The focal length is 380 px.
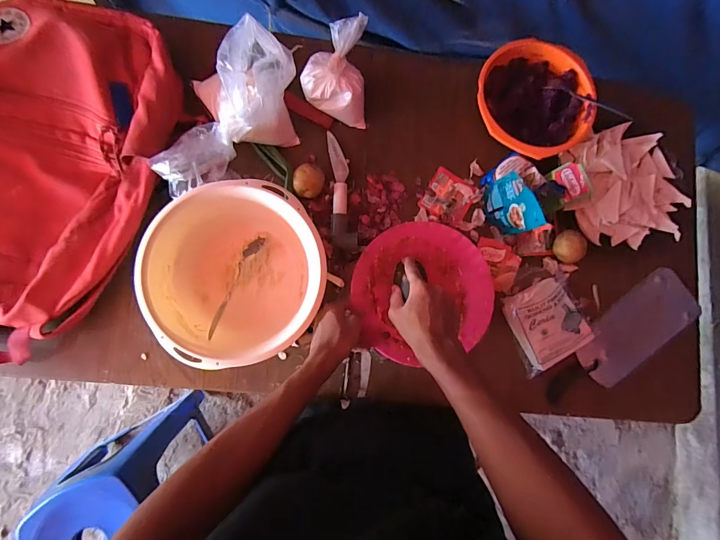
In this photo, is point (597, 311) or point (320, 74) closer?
point (320, 74)

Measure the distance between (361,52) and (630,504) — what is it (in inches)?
70.56

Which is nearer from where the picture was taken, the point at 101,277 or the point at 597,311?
the point at 101,277

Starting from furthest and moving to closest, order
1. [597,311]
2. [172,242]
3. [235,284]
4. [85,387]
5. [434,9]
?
[85,387] → [434,9] → [597,311] → [235,284] → [172,242]

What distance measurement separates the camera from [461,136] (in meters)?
0.695

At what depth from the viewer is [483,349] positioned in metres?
0.641

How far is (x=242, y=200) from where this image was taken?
57.8cm

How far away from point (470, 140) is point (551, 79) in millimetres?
164

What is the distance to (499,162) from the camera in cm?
67.0

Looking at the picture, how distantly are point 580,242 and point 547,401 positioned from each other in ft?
0.871

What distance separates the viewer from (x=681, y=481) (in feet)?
4.721

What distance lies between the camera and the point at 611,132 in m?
0.686

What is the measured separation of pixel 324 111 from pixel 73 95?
38.2 cm

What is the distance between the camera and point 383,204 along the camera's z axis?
0.651 meters

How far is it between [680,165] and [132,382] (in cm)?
100.7

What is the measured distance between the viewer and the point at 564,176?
64.7cm

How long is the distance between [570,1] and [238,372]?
0.951 m

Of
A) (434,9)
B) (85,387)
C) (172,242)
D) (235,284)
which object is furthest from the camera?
(85,387)

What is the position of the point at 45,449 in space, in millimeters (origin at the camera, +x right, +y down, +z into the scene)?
(-1024, 585, 1230)

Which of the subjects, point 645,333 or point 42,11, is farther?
point 645,333

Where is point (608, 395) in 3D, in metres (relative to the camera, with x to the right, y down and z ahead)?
(0.417, 0.211, 0.658)

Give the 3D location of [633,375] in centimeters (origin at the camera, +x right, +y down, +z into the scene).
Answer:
(46.9, 18.1, 67.3)

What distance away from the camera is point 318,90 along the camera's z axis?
1.934 feet
